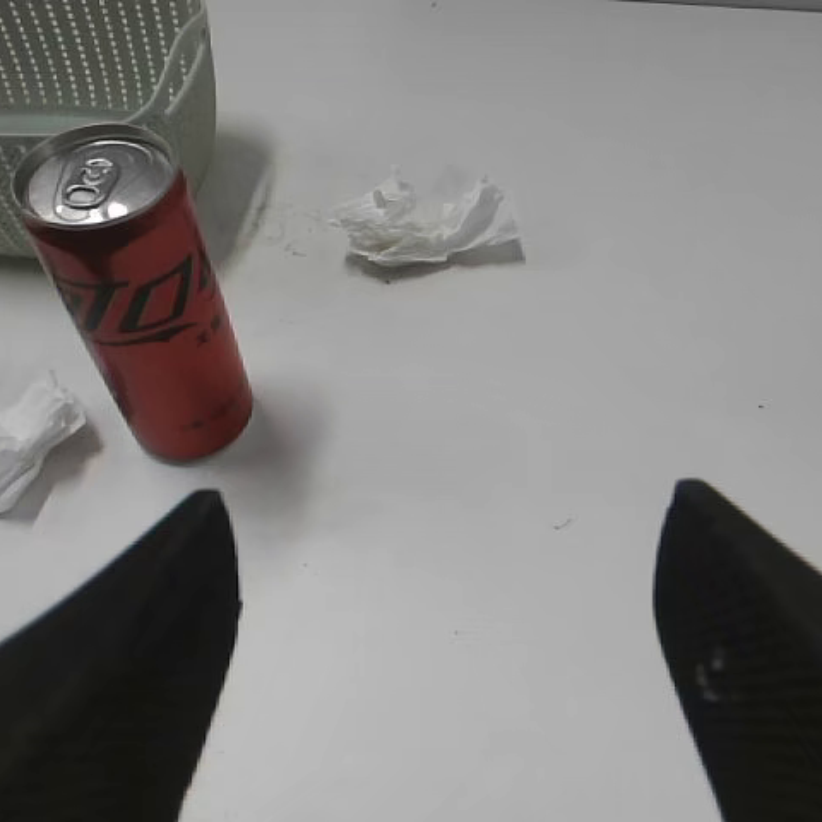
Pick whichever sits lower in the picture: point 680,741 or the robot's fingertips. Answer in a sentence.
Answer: Point 680,741 is lower in the picture.
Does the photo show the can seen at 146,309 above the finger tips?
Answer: Yes.
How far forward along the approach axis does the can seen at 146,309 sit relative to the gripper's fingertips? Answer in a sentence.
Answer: Along the tool axis, the can seen at 146,309 sits beyond the tool tip by 0.194 meters.
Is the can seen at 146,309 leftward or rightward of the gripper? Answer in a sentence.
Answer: With the gripper as reference, the can seen at 146,309 sits to the left.
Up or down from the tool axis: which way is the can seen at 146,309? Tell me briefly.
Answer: It's down.
